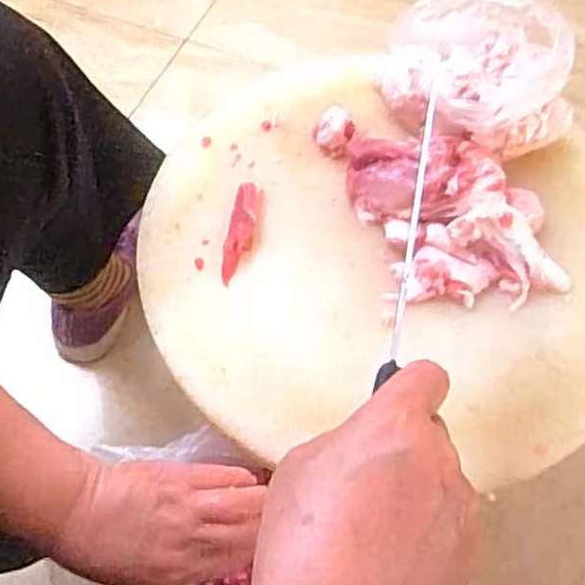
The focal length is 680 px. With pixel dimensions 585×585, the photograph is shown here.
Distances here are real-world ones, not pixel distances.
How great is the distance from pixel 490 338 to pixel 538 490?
1.054 ft

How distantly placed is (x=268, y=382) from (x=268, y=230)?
135 mm

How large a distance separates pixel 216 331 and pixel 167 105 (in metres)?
0.615

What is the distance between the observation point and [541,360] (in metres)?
0.508

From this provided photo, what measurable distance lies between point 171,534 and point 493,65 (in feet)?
1.391

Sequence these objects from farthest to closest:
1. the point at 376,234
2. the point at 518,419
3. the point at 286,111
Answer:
the point at 286,111 > the point at 376,234 > the point at 518,419

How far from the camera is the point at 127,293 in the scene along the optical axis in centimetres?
80.6

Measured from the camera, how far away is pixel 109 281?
0.775 meters

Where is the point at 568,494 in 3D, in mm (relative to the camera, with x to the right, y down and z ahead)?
(299, 219, 747)

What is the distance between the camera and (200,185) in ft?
1.906

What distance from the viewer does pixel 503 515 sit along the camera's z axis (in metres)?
0.748

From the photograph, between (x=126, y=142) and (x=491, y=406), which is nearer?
(x=491, y=406)

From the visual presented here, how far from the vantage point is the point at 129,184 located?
25.86 inches

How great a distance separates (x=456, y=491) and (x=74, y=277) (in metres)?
0.530

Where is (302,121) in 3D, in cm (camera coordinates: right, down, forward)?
(0.9, -15.4, 61.0)

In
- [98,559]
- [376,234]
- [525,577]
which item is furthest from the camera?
[525,577]

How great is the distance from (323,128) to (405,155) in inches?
3.34

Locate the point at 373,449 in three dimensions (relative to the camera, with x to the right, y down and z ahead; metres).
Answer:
(0.029, 0.056, 0.244)

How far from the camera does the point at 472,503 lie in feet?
0.844

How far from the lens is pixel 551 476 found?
0.761 meters

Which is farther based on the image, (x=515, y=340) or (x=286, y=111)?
(x=286, y=111)

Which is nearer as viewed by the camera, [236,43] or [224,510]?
[224,510]

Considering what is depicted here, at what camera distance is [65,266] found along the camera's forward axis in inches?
25.96
